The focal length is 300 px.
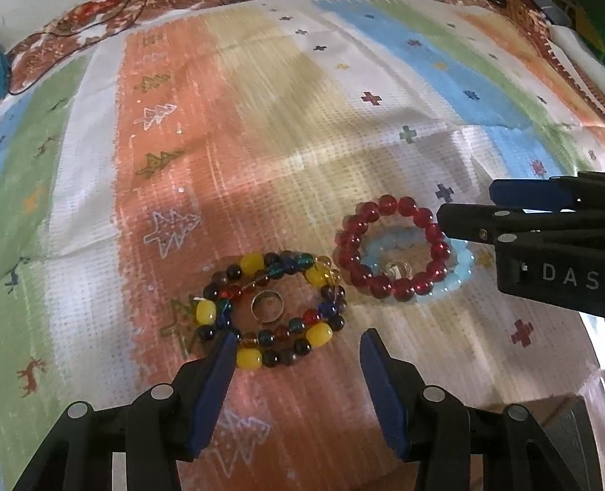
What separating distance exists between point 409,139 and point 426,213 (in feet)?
0.25

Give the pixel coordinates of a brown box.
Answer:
(575, 434)

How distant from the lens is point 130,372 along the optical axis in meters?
0.14

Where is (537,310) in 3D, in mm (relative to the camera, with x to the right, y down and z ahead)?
(166, 42, 158)

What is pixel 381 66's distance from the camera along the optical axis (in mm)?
278

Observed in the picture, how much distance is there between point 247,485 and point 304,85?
30.9 cm

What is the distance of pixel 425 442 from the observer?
0.192 ft

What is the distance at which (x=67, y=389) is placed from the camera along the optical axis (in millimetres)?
128

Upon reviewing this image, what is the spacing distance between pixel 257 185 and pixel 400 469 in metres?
0.20

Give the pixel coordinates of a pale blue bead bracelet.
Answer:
(458,279)

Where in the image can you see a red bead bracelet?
(395, 247)

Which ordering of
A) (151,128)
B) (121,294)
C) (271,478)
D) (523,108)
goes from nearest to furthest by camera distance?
1. (271,478)
2. (121,294)
3. (151,128)
4. (523,108)

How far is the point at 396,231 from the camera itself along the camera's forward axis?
0.19m

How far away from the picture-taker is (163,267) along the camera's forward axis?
174 millimetres

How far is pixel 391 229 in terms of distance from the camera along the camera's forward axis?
0.19 m

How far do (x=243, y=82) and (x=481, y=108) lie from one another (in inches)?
9.98

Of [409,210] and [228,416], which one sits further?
[409,210]

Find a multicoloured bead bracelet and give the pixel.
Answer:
[273,308]

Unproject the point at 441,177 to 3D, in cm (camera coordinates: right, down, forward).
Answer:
(10.6, -5.3, 20.7)

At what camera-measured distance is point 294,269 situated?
173mm

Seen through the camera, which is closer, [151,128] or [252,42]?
[151,128]
